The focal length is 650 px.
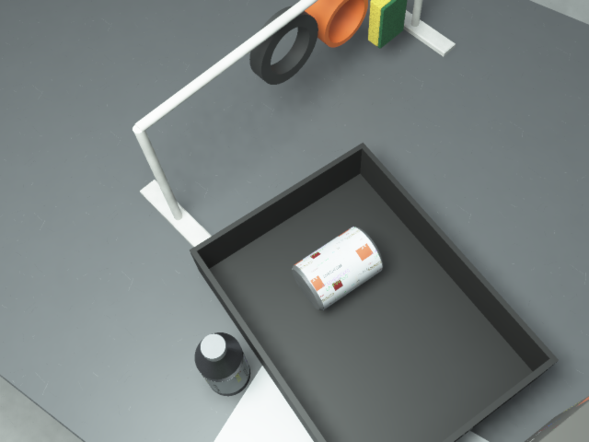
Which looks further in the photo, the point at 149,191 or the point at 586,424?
the point at 149,191

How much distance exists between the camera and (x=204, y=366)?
79.6cm

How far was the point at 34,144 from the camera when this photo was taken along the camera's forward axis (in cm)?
109.1

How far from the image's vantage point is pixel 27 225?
3.350 ft

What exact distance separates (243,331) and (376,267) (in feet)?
0.666

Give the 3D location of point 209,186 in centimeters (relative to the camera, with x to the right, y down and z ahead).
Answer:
(-13.5, -5.5, 103.6)

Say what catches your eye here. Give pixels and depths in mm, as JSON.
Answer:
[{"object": "can", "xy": [338, 268], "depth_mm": 880}, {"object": "bottle", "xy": [223, 364], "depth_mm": 791}, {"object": "sponge", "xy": [386, 20], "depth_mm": 1011}]

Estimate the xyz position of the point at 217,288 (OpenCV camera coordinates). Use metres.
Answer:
(-0.103, 0.091, 0.875)

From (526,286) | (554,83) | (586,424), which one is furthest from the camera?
(554,83)

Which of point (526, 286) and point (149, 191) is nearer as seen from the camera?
point (526, 286)

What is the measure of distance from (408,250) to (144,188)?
41.8 centimetres

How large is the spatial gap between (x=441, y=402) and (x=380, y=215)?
0.287 m

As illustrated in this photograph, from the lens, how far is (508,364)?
2.892ft

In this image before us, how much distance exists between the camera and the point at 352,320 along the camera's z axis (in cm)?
92.0

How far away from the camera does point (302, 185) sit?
941 millimetres

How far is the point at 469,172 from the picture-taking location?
40.29 inches

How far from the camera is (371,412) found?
862 mm

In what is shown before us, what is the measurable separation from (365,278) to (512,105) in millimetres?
413
